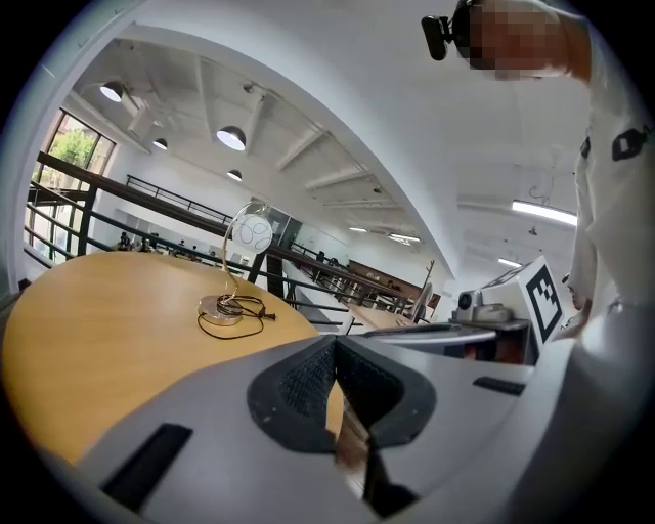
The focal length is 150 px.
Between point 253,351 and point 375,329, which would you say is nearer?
point 253,351

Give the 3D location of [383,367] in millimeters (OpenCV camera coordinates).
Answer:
(25, 50, 61)

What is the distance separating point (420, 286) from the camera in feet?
16.992

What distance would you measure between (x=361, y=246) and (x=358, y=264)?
2.662 ft

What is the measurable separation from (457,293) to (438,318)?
3.671ft

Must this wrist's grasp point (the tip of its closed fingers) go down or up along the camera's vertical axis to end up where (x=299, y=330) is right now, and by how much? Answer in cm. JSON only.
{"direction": "down", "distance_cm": 23.5}

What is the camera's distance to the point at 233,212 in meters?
5.317

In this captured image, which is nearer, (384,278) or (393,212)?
(393,212)

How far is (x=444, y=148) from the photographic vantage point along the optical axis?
179.2 centimetres

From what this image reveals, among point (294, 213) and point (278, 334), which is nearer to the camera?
point (278, 334)

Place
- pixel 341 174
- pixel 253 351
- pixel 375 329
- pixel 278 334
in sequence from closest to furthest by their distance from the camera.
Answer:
1. pixel 253 351
2. pixel 278 334
3. pixel 375 329
4. pixel 341 174

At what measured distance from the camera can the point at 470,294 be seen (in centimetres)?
12.7

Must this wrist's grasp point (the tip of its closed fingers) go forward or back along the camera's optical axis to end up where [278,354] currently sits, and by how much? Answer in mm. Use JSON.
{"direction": "back", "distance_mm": 32}

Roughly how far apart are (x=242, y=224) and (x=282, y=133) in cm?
454.4

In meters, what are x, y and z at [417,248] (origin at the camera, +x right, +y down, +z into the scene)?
(3.468, -0.507, 5.603)

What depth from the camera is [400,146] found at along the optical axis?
60.40 inches

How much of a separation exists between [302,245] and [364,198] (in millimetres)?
3060

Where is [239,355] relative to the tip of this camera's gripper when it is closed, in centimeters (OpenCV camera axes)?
(-24.2, 19.6, 22.5)

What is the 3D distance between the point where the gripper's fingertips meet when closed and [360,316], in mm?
1198

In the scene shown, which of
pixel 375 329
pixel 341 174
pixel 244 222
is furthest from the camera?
pixel 341 174

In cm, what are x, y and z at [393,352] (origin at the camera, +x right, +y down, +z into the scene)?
(3.6, 5.2, 7.6)

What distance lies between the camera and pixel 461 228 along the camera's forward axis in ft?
11.711

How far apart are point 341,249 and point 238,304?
20.158ft

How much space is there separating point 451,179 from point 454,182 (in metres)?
0.138

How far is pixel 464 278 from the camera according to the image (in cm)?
429.5

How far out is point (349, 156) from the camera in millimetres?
3510

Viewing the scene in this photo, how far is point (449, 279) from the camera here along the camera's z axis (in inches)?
183.51
